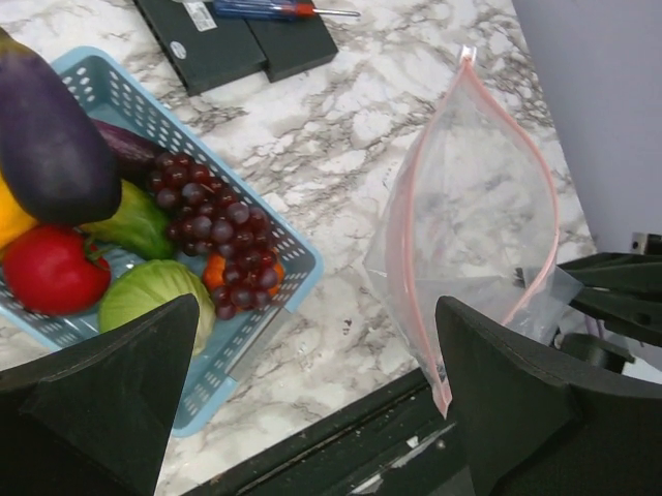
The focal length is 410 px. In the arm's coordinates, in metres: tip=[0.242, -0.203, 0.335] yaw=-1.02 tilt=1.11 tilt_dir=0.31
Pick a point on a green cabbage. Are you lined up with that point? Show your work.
Green cabbage: pixel (155, 281)
Spot straight below the gripper: (208, 317)
Gap right in the picture ≈ -0.049 m
Gap up in the picture ≈ 0.030 m
Picture right, in the arm's axes = (cos(yaw), sin(yaw)) = (cos(-1.02), sin(-1.02)) = (0.523, -0.852)
Picture up, in the arm's axes = (-sin(yaw), cos(yaw)) = (0.852, 0.523)
Move = gap right * picture right + gap up * picture up = -0.049 * (0.523, -0.852) + 0.030 * (0.852, 0.523) = (0.000, 0.057) m
New position = tip + move = (0.242, -0.203) + (0.000, 0.057) = (0.242, -0.146) m
Length of the move = sqrt(0.000^2 + 0.057^2) = 0.057 m
Lined up (within 0.02 m)? 0.057 >= 0.02, so no
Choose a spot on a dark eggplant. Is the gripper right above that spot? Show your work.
Dark eggplant: pixel (60, 175)
Spot straight below the gripper: (208, 317)
Gap right in the picture ≈ -0.119 m
Gap up in the picture ≈ 0.100 m
Picture right, in the arm's axes = (cos(yaw), sin(yaw)) = (cos(-1.02), sin(-1.02)) = (0.523, -0.852)
Picture up, in the arm's axes = (-sin(yaw), cos(yaw)) = (0.852, 0.523)
Move = gap right * picture right + gap up * picture up = -0.119 * (0.523, -0.852) + 0.100 * (0.852, 0.523) = (0.023, 0.154) m
New position = tip + move = (0.242, -0.203) + (0.023, 0.154) = (0.265, -0.049) m
Length of the move = sqrt(0.023^2 + 0.154^2) = 0.156 m
Lined up (within 0.02 m)? 0.156 >= 0.02, so no
